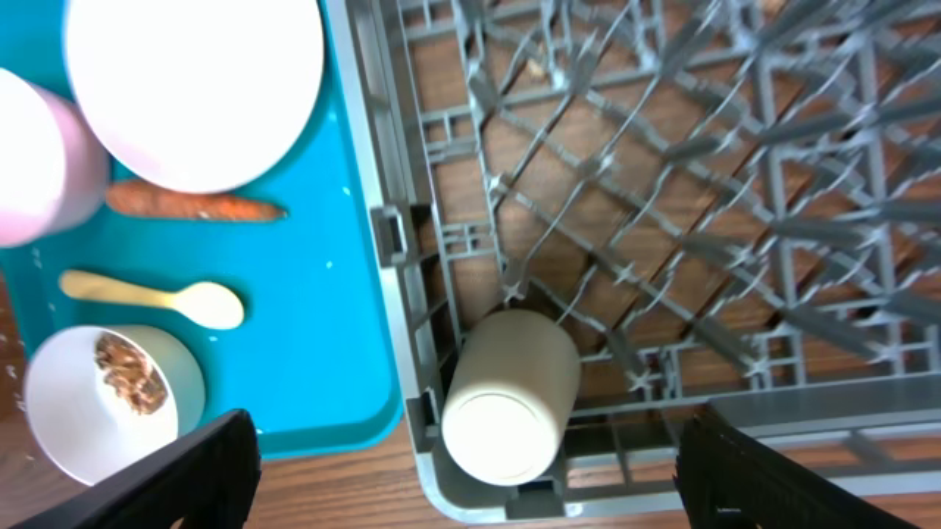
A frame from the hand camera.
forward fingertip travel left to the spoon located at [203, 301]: 8.9 in.
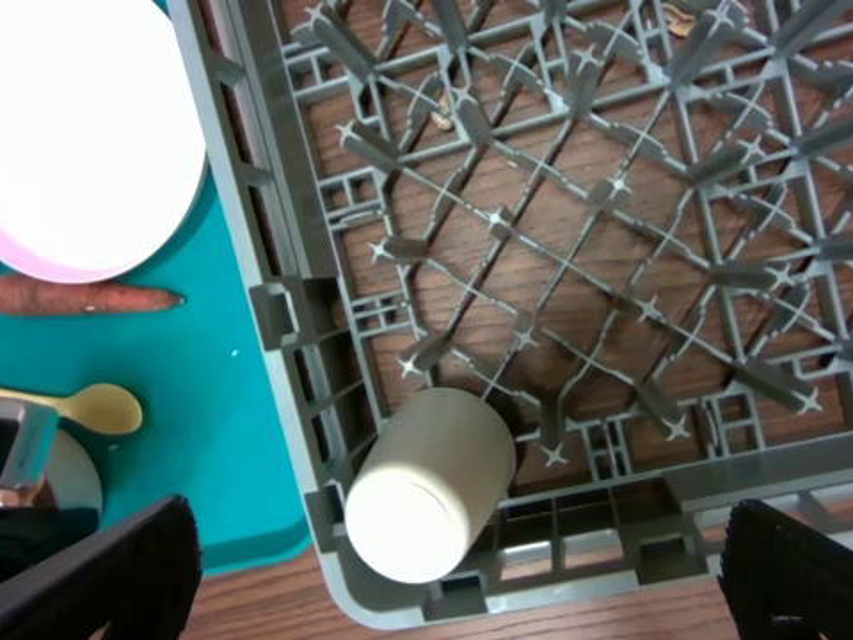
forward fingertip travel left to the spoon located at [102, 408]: 9.3 in.
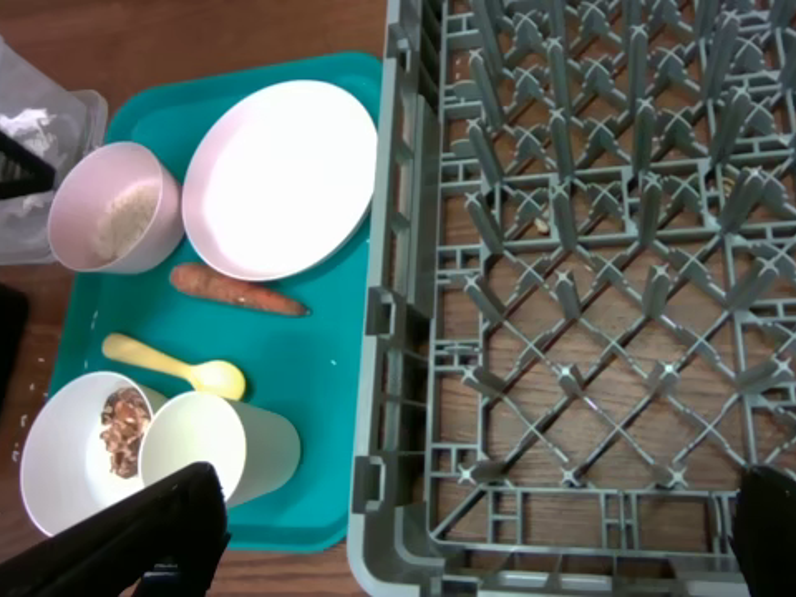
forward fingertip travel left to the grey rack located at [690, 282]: 10.4 in.
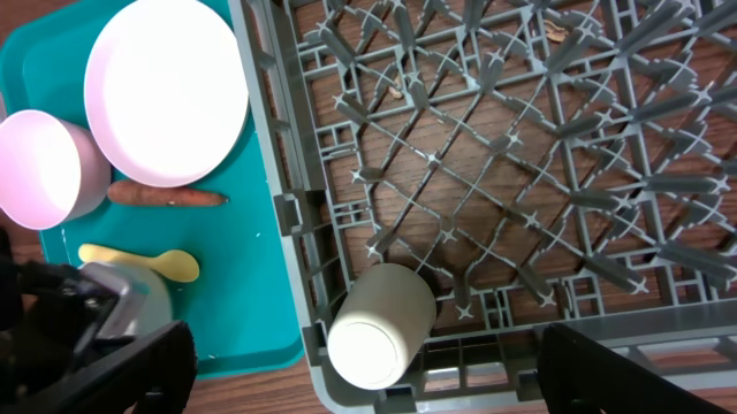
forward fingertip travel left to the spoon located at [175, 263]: 9.9 in.
